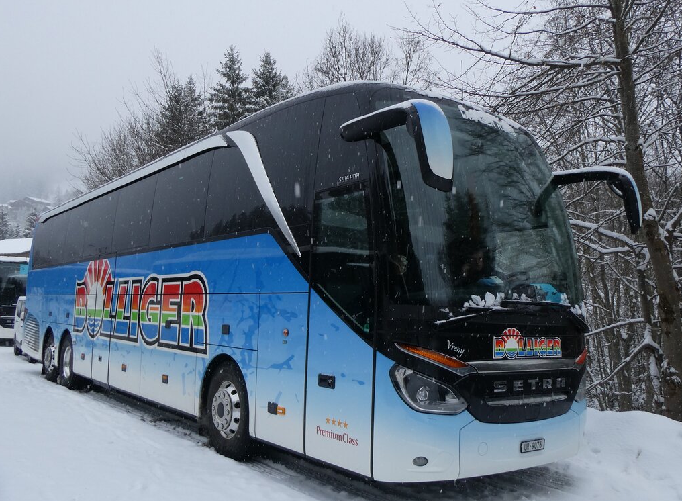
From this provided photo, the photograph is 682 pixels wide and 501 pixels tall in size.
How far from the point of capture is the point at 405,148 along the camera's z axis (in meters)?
4.66

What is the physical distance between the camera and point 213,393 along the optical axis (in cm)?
674

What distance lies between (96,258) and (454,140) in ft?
27.0

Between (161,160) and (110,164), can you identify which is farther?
(110,164)

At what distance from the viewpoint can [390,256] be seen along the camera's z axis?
4.45 metres

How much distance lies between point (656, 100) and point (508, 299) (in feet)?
24.9

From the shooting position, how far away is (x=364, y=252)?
4673mm

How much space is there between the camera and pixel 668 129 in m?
9.46

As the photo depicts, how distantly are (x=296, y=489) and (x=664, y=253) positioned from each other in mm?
6683

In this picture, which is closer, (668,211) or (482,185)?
(482,185)

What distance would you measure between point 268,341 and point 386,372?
178 cm

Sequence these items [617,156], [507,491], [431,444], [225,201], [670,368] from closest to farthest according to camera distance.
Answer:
[431,444], [507,491], [225,201], [670,368], [617,156]

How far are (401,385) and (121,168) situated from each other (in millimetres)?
33073

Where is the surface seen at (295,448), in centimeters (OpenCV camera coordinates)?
(-43, 185, 522)

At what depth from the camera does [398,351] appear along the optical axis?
4.31 metres

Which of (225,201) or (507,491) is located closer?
(507,491)

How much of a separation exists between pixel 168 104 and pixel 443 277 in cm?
2920

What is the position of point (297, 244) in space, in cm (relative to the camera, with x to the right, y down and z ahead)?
(-42, -6, 549)

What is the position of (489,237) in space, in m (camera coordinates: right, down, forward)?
(1.23, -0.11, 4.60)

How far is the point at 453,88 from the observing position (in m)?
9.04

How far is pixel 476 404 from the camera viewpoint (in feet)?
14.0

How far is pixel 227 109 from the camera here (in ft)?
113

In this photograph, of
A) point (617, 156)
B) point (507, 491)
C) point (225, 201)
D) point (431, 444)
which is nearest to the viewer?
point (431, 444)
